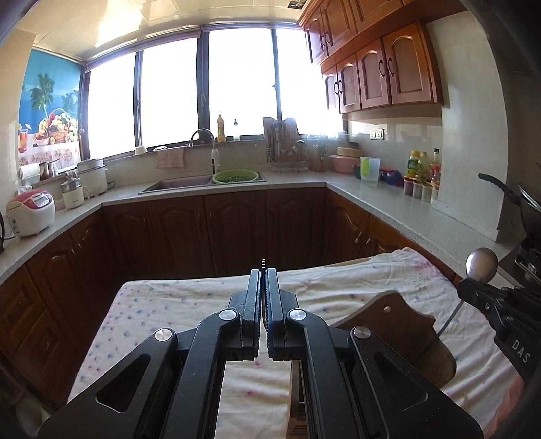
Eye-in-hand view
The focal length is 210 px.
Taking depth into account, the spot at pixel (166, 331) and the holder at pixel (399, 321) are 16.8 centimeters apart.
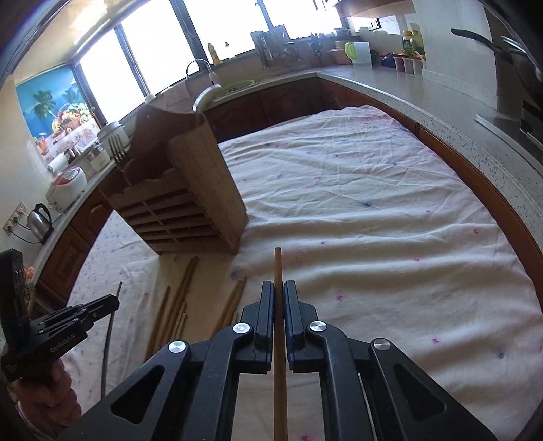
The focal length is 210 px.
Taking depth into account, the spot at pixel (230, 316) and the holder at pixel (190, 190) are 11.8 centimeters apart.
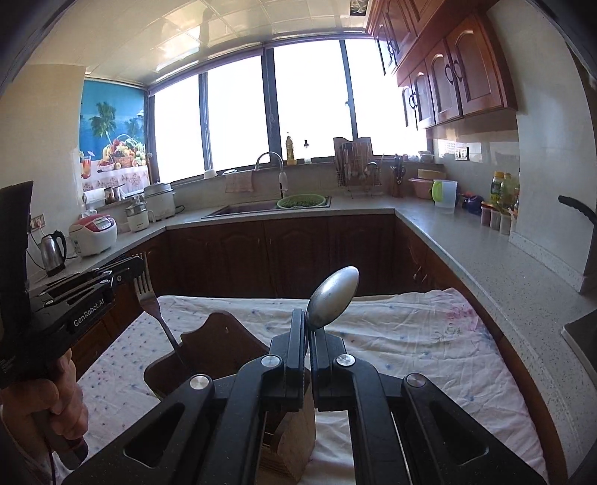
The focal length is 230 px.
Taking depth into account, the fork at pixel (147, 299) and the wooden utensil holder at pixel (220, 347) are 8.6 centimeters apart.
